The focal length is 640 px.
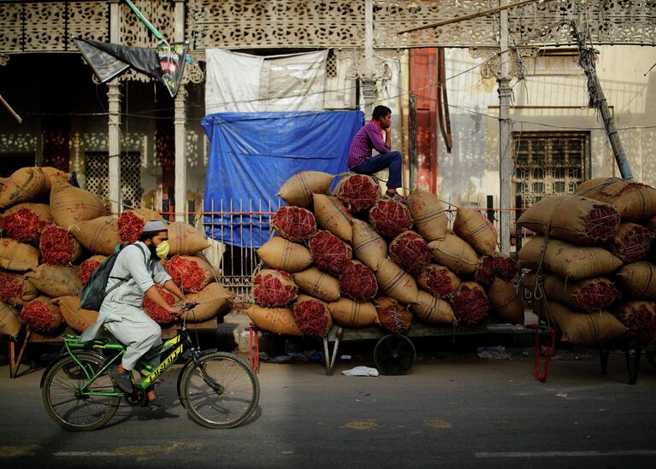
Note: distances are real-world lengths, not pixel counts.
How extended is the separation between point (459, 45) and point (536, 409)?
300 inches

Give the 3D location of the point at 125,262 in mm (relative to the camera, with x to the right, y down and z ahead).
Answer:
(-1657, 231, 5207)

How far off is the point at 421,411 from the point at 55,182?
16.5 ft

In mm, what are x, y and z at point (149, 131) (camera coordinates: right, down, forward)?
(-4246, -2458, 15133)

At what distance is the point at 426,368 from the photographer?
7820mm

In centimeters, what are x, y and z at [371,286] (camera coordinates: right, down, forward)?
(48, 58, 706)

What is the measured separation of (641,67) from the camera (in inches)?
602

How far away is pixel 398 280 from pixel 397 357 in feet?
2.99

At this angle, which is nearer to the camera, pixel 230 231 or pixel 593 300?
pixel 593 300

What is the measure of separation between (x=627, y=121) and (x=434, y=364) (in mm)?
10302

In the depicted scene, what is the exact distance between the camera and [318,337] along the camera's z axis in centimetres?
713

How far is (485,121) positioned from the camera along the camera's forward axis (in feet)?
49.6

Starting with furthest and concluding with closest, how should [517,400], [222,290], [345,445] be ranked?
[222,290]
[517,400]
[345,445]

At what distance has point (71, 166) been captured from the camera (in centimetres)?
1526

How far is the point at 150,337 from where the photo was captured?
5145 mm

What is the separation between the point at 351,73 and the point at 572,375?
661cm

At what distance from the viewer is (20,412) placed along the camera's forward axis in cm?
563

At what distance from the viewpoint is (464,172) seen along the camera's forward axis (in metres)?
15.1

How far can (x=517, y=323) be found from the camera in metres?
7.49

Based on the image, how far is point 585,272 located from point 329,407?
9.76 ft

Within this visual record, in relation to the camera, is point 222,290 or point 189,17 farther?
point 189,17

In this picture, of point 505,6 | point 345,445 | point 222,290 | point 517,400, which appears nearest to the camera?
point 345,445

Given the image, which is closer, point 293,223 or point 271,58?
point 293,223
